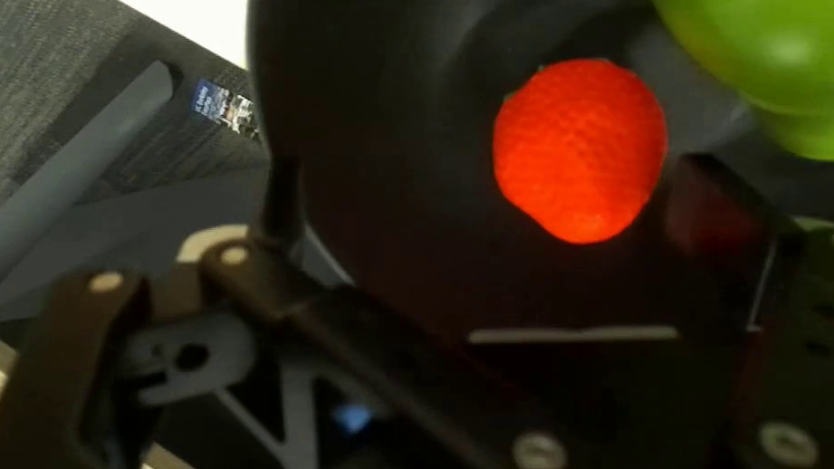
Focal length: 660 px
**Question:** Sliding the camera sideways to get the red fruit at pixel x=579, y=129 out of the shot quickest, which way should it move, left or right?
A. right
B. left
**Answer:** B

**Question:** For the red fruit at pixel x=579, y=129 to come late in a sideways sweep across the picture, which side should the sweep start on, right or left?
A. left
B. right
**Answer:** A

